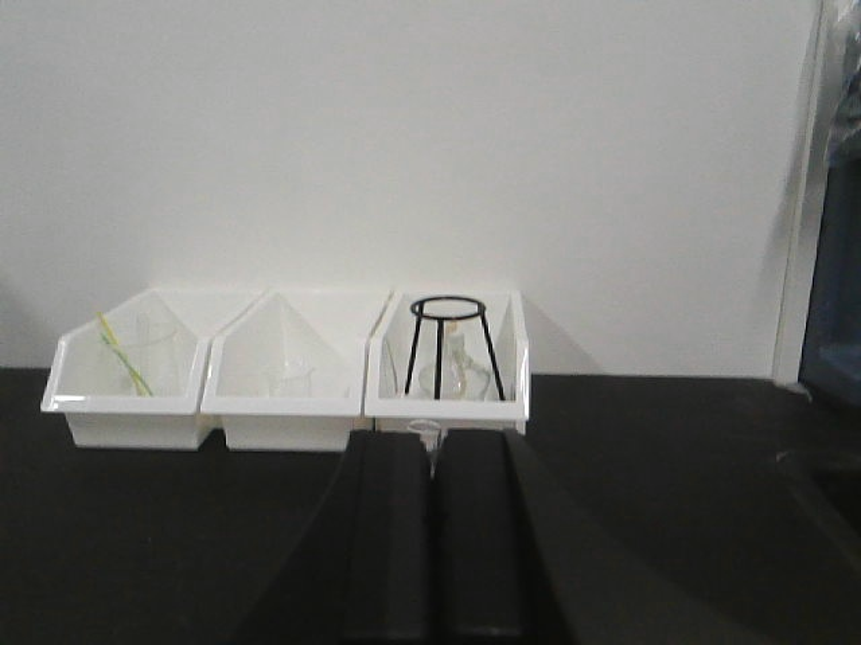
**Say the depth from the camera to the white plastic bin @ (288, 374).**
The white plastic bin @ (288, 374) has a depth from the camera of 837 mm.

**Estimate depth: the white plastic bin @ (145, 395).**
The white plastic bin @ (145, 395) has a depth from the camera of 726 mm.

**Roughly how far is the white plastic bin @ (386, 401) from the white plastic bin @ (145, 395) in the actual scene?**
A string stretched from the white plastic bin @ (386, 401) to the white plastic bin @ (145, 395) would measure 285 mm.

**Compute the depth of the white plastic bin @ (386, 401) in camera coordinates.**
Measured from the camera, the white plastic bin @ (386, 401) is 627 mm away.

